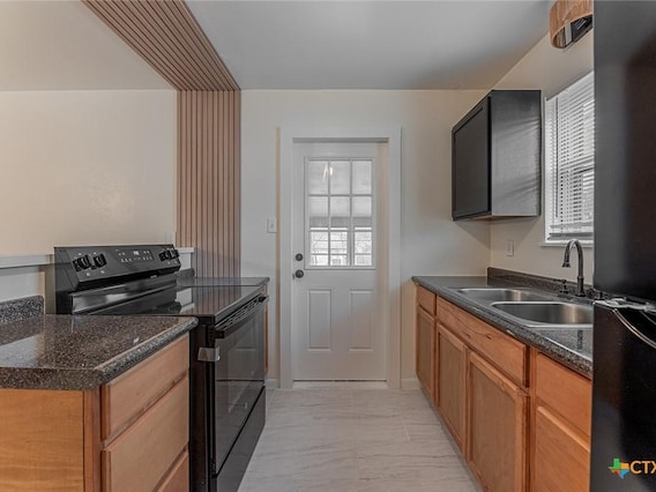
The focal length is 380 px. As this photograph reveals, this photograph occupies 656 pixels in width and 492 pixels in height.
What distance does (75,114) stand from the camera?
3.01 m

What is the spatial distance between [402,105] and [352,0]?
46.4 inches

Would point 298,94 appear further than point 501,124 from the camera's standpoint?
Yes

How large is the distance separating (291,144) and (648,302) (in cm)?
262

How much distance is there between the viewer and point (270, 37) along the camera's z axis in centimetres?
222

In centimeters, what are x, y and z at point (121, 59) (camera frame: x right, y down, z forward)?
(-137, -124, 254)

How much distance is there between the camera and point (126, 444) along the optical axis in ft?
3.12

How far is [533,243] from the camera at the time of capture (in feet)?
7.52

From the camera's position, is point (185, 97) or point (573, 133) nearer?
point (573, 133)

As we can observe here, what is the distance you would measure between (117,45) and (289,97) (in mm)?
1167

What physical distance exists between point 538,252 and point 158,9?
2473mm

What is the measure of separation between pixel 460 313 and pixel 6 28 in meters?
3.02

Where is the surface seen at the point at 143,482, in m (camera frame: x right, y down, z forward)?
(-0.50, 0.64, 1.04)

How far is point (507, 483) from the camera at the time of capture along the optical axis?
1.35 m

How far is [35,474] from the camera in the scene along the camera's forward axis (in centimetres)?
85

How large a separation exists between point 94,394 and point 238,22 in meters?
1.97

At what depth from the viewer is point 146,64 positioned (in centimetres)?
259

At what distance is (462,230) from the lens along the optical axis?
2.95 metres

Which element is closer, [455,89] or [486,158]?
[486,158]

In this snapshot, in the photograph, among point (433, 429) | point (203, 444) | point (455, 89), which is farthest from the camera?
point (455, 89)

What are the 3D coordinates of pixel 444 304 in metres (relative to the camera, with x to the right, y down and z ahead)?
(0.68, 0.34, 2.17)

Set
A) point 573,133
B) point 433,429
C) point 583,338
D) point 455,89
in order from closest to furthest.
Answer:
point 583,338, point 573,133, point 433,429, point 455,89

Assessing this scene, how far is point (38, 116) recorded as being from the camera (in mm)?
3023
